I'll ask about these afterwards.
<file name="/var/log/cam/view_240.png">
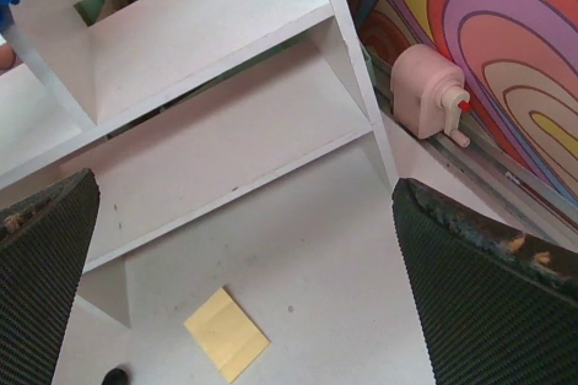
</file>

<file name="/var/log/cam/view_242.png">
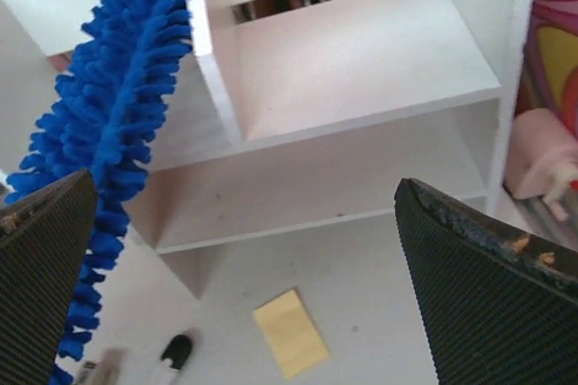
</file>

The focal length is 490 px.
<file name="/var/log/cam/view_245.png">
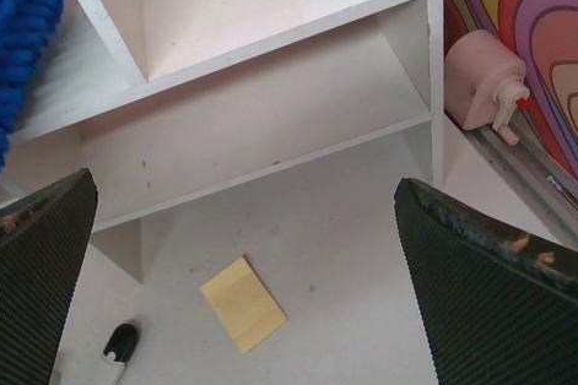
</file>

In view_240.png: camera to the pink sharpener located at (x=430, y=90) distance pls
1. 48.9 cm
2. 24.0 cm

1.

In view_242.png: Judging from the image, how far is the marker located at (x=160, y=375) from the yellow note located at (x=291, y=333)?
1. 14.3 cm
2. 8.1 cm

1.

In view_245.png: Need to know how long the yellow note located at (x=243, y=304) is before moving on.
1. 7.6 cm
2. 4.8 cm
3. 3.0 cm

1.

